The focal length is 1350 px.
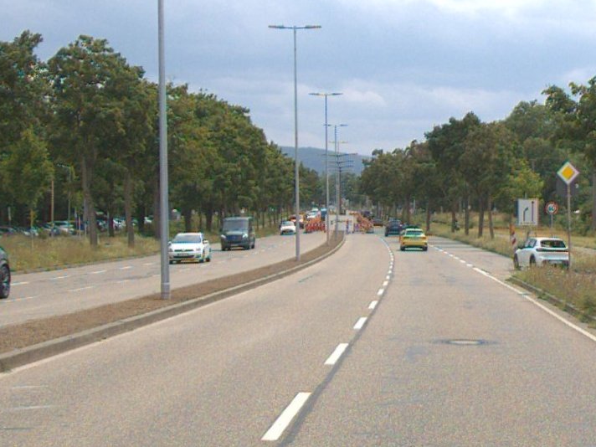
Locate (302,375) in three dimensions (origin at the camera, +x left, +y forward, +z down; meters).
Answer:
(-0.05, 14.76, 1.57)

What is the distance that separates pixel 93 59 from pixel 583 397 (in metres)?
69.0

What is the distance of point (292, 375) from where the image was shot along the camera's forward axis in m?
14.8

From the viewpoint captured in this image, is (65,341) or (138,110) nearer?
(65,341)

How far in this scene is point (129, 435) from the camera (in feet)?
33.9

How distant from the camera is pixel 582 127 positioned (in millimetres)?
59144

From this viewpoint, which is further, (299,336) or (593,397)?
(299,336)

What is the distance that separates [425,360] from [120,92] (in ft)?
214

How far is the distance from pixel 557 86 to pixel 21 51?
23.3 metres

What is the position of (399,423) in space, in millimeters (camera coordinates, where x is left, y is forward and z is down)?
(-823, 10949, 1545)

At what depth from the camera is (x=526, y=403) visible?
1224cm

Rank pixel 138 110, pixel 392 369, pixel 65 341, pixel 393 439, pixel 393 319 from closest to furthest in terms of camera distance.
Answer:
pixel 393 439 → pixel 392 369 → pixel 65 341 → pixel 393 319 → pixel 138 110

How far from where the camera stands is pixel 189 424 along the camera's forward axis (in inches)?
434

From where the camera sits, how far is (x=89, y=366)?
15.8 metres

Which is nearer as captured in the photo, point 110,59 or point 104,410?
point 104,410

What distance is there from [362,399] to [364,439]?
260 centimetres

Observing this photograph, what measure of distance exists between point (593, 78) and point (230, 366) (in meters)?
46.2

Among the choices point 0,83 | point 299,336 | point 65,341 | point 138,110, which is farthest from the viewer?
point 138,110

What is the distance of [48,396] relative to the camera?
1294 centimetres

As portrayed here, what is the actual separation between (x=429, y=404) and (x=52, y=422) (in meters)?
3.29

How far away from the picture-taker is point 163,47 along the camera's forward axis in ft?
93.6

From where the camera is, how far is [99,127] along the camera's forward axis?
8024cm

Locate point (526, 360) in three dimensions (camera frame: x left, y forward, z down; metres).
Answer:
(-2.82, 16.53, 1.62)
